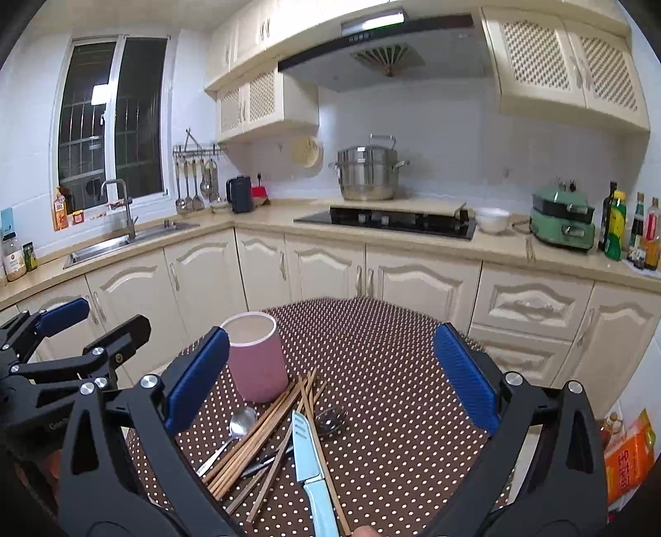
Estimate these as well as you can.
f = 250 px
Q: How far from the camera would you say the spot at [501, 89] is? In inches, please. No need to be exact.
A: 25 in
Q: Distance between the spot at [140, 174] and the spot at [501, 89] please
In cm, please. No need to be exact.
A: 210 cm
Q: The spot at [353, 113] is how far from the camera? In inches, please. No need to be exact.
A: 54 in
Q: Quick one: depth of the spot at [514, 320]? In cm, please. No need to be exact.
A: 65 cm
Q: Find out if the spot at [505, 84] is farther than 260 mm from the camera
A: yes
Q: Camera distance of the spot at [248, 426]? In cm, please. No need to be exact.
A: 26 cm
